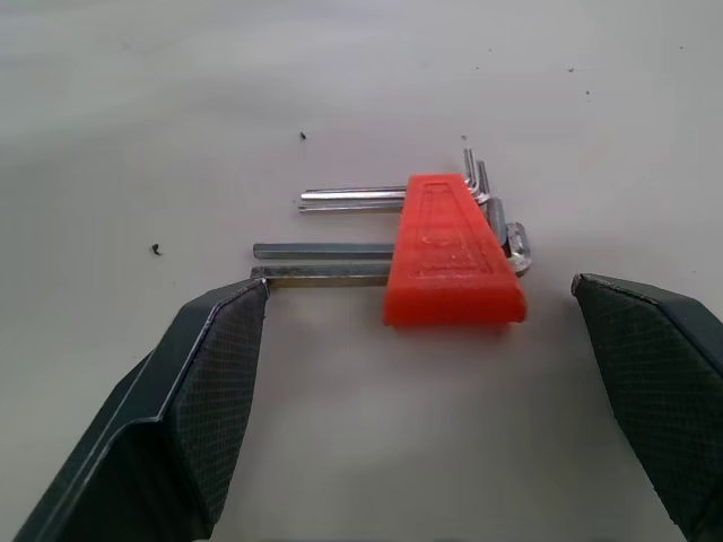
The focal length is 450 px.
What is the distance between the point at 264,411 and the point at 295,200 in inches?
2.40

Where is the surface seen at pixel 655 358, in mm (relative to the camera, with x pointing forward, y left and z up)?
(70, -47, -14)

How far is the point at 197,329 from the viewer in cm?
7.1

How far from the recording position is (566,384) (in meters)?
0.089

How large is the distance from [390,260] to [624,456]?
0.062m

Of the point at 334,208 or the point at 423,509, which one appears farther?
the point at 334,208

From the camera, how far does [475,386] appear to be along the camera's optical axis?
0.292 feet

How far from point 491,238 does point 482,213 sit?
0.059 feet

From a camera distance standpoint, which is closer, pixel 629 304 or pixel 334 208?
pixel 629 304

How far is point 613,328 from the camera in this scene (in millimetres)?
81

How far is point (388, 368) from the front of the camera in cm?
9.2

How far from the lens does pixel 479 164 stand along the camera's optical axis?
5.09 inches

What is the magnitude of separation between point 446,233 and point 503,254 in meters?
0.013

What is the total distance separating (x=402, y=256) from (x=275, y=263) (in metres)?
0.033

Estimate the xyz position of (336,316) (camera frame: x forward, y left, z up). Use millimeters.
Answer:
(101, 5, -10)

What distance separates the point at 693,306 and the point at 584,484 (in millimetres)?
34

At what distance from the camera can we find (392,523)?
0.240 ft

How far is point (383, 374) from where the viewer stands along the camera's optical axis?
9.1 cm

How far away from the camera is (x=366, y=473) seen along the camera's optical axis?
0.078 m

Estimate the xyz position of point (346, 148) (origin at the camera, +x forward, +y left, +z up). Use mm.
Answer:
(138, 3, 38)
